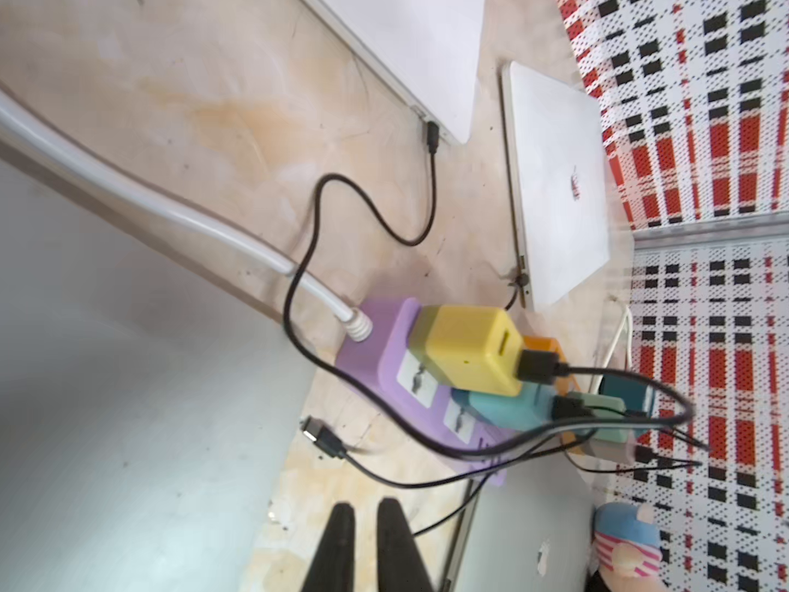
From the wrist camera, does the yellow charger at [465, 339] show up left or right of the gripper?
Should be right.
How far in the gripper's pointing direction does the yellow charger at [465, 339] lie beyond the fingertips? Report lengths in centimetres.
8.0 centimetres or so.
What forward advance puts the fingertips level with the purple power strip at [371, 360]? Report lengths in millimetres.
Estimated 87 millimetres.
